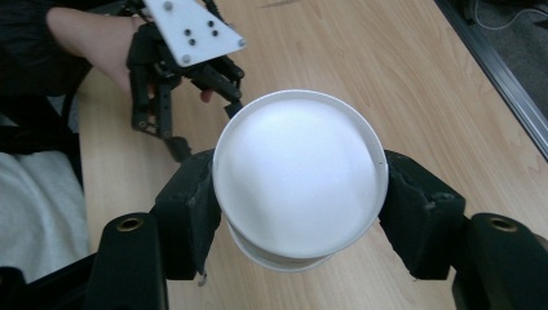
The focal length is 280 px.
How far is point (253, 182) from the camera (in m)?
0.088
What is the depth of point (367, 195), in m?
0.086
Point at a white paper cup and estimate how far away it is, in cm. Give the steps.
Pixel: (301, 167)
Edge pixels: (253, 101), (342, 248)
Apparent size = √((342 − 253)² + (248 − 101)²) = 172 px
True size ≈ 5.4 cm
Distance = focal length × true size ÷ apparent size = 280 × 5.4 ÷ 172 = 8.8 cm
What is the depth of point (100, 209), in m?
0.361
